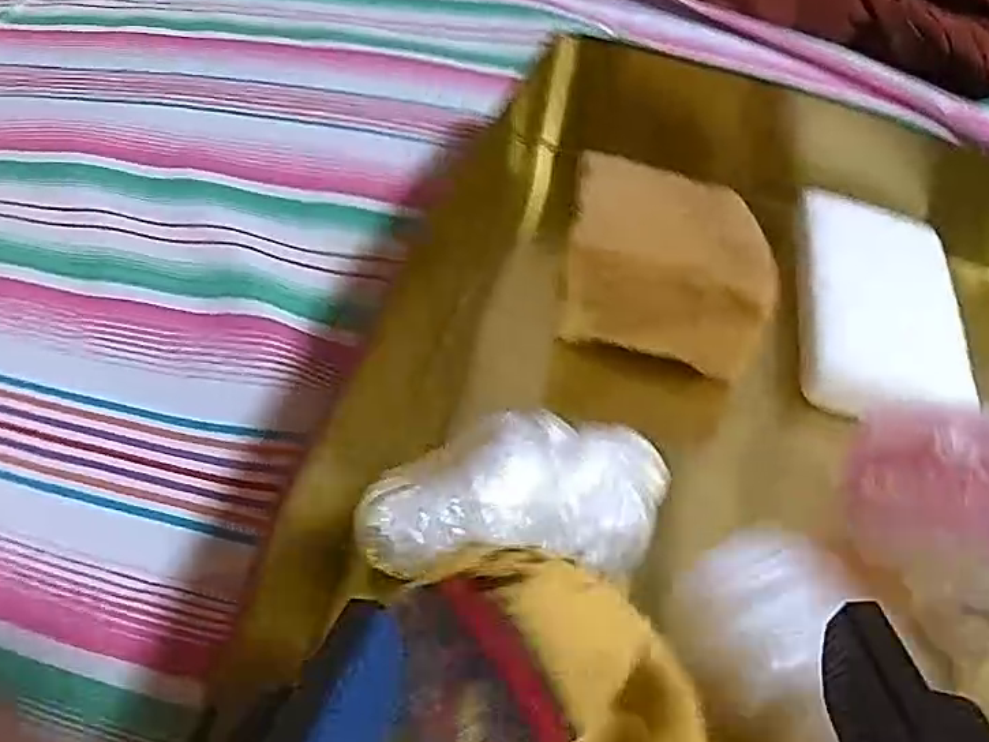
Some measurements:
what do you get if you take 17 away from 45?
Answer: 45 minus 17 is 28.
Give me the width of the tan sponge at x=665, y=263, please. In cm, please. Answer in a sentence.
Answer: It measures about 6.1 cm.
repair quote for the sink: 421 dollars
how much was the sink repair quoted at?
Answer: 421 dollars
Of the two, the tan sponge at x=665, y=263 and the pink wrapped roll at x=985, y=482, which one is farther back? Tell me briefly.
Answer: The tan sponge, by depth.
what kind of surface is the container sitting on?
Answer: a striped cloth
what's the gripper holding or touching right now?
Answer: there's a yellow, red and blue item between its black fingers, but it's not clear if it's gripped.
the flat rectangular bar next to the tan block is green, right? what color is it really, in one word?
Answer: white
